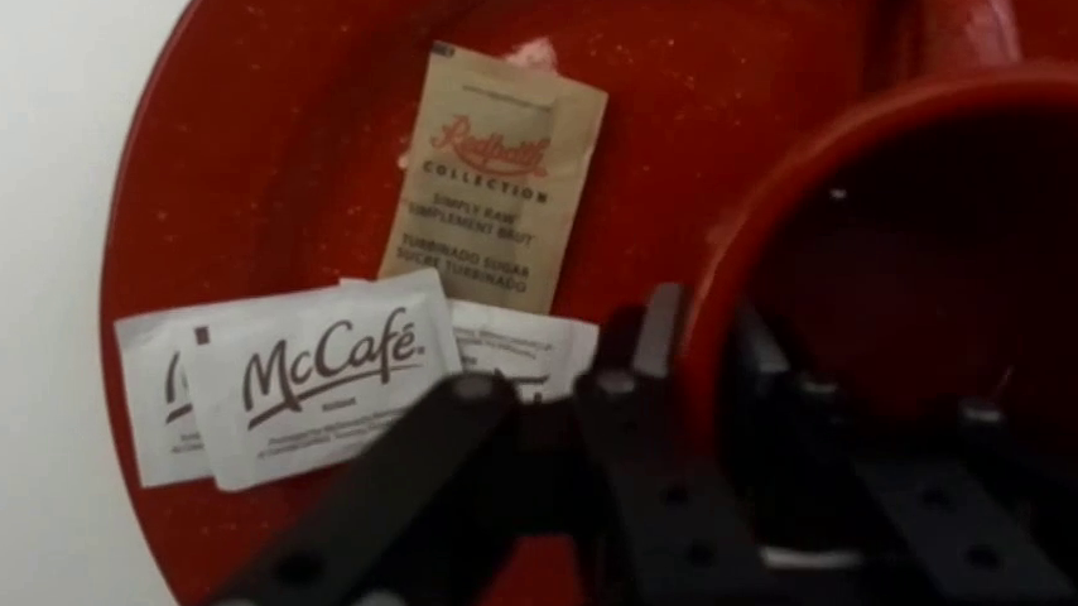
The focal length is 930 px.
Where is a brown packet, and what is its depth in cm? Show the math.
Pixel: (496, 181)
Endpoints: (458, 298), (522, 67)
Apparent size = √((522 − 458)² + (298 − 67)²) = 240 px
True size ≈ 5.8 cm
Depth = focal length × true size / apparent size = 930 × 5.8 / 240 = 22.5 cm
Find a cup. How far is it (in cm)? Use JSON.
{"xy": [1043, 91], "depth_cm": 12.2}
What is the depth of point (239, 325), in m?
0.23
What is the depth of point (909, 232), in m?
0.20
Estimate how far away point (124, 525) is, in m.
0.25
